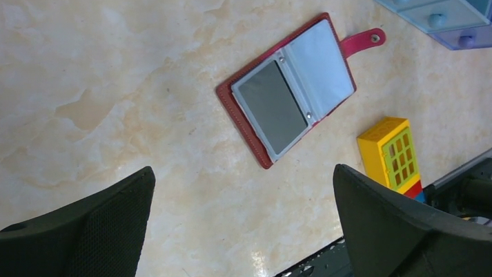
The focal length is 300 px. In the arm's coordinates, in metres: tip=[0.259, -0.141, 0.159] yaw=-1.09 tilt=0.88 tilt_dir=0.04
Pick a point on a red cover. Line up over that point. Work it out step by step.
Red cover: pixel (357, 43)
Where the gripper would land: (174, 140)
Error right in the picture ~ 0.217 m
Error up in the picture ~ 0.106 m
Picture right, in the arm's axes = (cos(yaw), sin(yaw)) = (cos(-1.09), sin(-1.09)) = (0.462, -0.887)
Picture up, in the arm's axes = (-sin(yaw), cos(yaw)) = (0.887, 0.462)
Move = error right * picture right + error up * picture up = 0.217 * (0.462, -0.887) + 0.106 * (0.887, 0.462) = (0.194, -0.144) m
New position = tip + move = (0.259, -0.141) + (0.194, -0.144) = (0.453, -0.285) m
Length of the move = sqrt(0.194**2 + (-0.144)**2) = 0.242 m
Already lined up (within 0.02 m)? 0.242 >= 0.02, so no
